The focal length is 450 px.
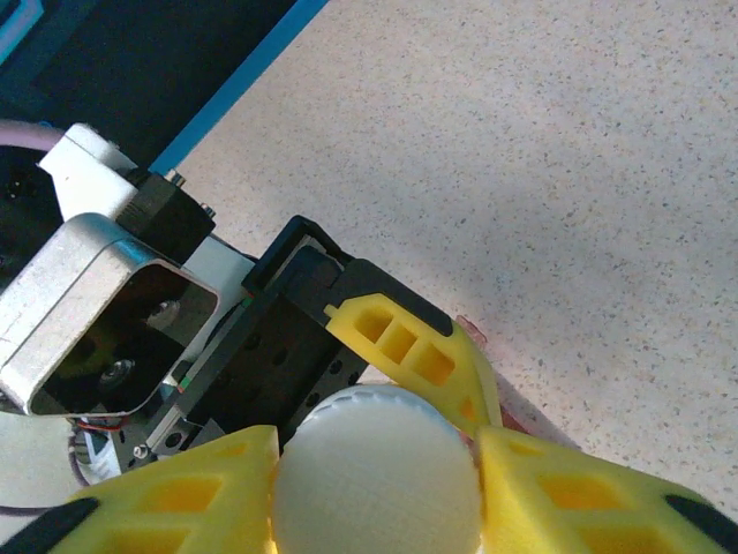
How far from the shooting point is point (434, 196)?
0.414m

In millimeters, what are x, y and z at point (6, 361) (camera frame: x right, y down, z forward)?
(-76, 17, 93)

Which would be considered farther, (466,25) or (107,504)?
(466,25)

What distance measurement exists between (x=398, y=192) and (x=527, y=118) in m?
0.132

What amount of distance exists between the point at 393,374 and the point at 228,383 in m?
0.057

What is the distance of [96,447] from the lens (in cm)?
50.8

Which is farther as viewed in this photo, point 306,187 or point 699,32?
point 306,187

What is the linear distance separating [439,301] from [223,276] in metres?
0.242

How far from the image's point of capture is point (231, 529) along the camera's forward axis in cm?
6.4

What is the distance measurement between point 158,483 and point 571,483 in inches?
2.54

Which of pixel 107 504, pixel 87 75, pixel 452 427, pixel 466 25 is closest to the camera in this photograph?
pixel 107 504

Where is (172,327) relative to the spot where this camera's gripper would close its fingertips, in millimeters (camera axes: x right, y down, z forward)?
(-55, -22, 29)

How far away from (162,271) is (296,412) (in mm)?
95

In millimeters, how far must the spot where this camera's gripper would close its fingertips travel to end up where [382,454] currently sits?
15

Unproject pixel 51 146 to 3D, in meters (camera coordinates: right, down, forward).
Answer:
(-0.091, -0.039, 0.128)

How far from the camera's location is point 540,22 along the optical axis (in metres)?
0.427

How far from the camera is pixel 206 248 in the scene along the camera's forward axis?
0.151m

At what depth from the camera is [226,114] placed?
2.032 feet

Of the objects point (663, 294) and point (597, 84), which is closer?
point (663, 294)

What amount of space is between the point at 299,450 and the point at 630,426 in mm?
277

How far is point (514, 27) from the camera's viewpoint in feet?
1.443

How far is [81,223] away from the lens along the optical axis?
0.331ft

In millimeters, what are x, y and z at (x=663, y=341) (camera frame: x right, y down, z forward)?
(191, 39, 292)

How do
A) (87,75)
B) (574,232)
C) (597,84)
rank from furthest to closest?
(87,75), (597,84), (574,232)

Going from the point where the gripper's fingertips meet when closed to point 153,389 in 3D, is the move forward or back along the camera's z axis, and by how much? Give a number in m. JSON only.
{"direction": "forward", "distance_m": 0.037}

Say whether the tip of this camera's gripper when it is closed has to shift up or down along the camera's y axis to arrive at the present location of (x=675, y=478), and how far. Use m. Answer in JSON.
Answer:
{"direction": "down", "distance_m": 0.082}

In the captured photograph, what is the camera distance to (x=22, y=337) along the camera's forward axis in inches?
3.69
